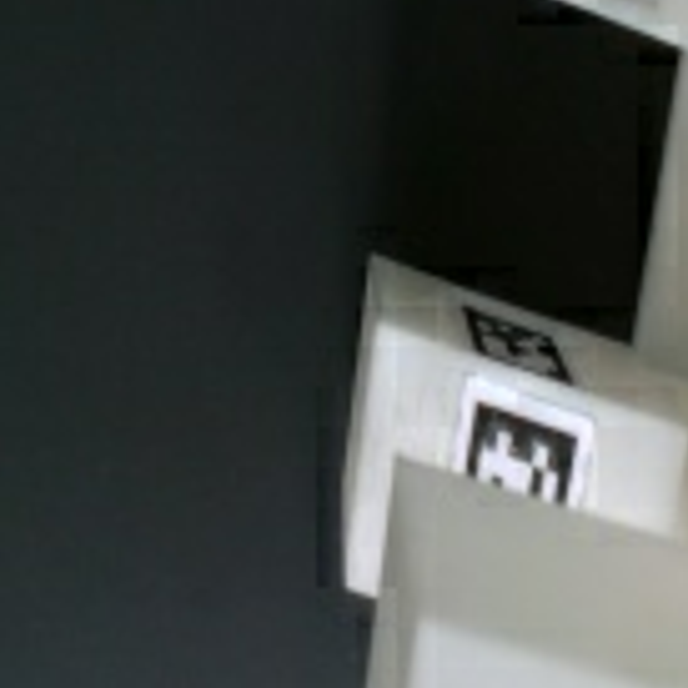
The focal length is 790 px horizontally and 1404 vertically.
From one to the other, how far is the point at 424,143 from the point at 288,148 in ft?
0.100

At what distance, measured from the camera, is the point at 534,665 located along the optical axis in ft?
0.331

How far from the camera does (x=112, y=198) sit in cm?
18.4

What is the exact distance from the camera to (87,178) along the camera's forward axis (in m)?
0.184

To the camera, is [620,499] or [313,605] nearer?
[620,499]

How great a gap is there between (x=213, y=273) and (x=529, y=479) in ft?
0.257

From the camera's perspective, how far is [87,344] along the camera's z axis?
0.188 metres

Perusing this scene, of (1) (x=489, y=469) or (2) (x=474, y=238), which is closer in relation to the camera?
(1) (x=489, y=469)

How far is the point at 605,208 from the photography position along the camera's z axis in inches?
7.01

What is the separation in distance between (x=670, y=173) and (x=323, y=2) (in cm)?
7.9

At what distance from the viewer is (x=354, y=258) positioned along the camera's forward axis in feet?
0.599

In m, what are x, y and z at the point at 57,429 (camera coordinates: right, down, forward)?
(-0.067, 0.011, 0.191)

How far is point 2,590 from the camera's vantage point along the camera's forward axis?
19.7 cm

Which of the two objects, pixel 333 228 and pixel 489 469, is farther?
pixel 333 228

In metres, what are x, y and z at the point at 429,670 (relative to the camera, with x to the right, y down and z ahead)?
(0.011, 0.024, 0.102)

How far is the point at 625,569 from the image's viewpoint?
0.117 meters

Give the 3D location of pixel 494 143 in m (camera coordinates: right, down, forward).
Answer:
(0.034, -0.026, 0.178)

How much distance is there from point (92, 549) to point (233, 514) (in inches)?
1.33

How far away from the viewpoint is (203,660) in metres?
0.197

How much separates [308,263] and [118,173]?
0.144ft

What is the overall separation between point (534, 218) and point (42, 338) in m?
0.114
